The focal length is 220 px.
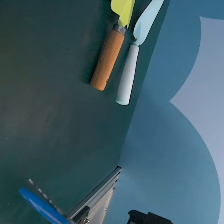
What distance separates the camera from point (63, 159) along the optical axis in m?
0.338

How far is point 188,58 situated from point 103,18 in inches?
14.09

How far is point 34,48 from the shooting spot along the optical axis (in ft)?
0.685

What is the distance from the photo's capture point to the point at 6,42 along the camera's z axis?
0.180 meters

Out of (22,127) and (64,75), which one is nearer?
(22,127)

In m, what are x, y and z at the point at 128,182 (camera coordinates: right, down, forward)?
(0.051, 0.214, 0.707)

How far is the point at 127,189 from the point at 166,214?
139 millimetres

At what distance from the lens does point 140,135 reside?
66.9 centimetres

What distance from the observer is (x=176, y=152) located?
0.637m

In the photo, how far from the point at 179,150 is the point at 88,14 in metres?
0.474

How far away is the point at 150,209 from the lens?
2.274 feet

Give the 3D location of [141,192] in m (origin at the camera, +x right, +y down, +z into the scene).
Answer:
(0.093, 0.241, 0.695)

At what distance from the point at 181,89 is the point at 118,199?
0.386 meters

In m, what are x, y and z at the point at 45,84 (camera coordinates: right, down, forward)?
(-0.072, -0.026, 0.241)

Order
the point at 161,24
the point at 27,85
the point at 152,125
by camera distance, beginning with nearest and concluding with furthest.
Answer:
the point at 27,85 < the point at 161,24 < the point at 152,125

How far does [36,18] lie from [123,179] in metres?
0.594

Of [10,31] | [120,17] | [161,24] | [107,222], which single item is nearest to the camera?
[10,31]

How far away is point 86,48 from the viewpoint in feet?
0.954

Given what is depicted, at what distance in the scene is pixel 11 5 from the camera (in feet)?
0.570

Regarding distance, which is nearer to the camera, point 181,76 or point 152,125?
point 181,76

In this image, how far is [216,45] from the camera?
1.851 feet

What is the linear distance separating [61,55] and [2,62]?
0.076m
